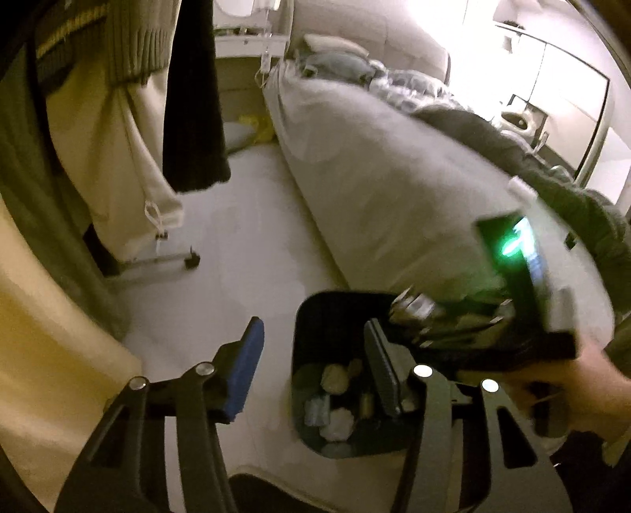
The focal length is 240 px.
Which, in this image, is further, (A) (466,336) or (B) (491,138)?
(B) (491,138)

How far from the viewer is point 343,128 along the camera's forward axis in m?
0.552

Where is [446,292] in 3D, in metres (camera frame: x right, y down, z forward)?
(0.183, 0.044, 0.296)

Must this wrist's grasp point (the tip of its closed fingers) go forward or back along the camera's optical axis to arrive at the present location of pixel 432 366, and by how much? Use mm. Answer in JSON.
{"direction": "forward", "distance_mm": 20}

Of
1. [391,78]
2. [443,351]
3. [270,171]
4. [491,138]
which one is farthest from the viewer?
[391,78]

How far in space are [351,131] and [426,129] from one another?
0.652 ft

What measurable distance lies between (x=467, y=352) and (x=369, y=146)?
0.451 metres

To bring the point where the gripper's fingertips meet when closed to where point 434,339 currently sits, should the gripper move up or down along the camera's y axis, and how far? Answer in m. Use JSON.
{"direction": "down", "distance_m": 0.027}

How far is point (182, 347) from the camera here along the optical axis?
494mm

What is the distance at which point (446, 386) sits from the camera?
6.5cm

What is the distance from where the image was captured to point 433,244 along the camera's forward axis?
31.7cm

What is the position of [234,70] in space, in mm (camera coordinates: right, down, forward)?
(-505, -1217, 1129)

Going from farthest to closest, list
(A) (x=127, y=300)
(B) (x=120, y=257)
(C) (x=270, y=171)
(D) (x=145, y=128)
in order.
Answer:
(C) (x=270, y=171) > (A) (x=127, y=300) > (B) (x=120, y=257) > (D) (x=145, y=128)

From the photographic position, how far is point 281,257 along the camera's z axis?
2.374ft

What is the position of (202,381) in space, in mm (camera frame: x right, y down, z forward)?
(-37, 40, 68)

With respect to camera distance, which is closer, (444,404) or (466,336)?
(444,404)

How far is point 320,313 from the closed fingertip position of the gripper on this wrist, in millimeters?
230

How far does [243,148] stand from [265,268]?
843 millimetres

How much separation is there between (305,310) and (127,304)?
1.812 feet

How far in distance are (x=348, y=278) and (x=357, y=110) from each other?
0.441 m

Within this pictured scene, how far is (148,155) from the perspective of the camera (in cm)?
26.1

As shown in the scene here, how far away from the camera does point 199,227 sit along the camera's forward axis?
757 mm

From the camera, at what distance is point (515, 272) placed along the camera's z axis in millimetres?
111

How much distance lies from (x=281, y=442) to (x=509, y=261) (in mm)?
521

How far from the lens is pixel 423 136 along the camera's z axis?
1.489 ft

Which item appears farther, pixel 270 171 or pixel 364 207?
pixel 270 171

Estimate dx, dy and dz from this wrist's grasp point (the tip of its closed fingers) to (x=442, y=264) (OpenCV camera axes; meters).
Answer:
(0.178, -0.029, 0.171)
